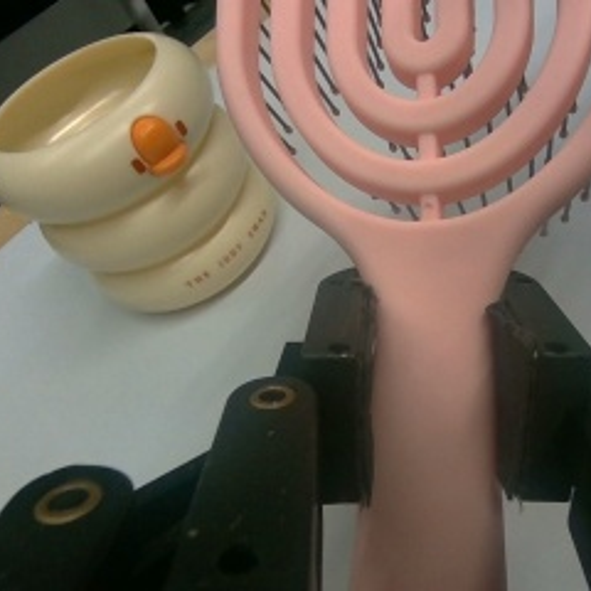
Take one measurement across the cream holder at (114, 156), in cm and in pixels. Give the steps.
Physical size ~ 12.7 cm
Opposite edges: (60, 60), (189, 303)
Apparent size = sqrt((189 - 60)**2 + (303 - 60)**2) = 275 px
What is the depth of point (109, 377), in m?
0.257
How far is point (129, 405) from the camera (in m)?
0.243
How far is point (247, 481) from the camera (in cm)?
5.8
